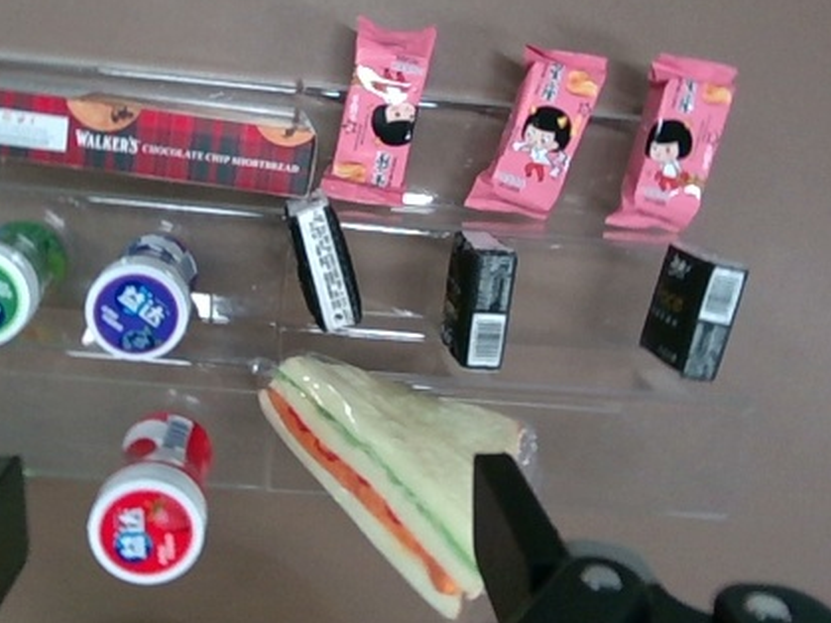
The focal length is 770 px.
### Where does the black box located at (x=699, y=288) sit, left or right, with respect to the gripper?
I'm going with right.

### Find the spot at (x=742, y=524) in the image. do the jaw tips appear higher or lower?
The jaw tips are higher in the image.

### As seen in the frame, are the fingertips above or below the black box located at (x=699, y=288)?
The fingertips appear below the black box located at (x=699, y=288) in the frame.

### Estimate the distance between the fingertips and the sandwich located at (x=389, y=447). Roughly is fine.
My estimate: 9 in.

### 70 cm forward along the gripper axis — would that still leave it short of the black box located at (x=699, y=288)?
No.

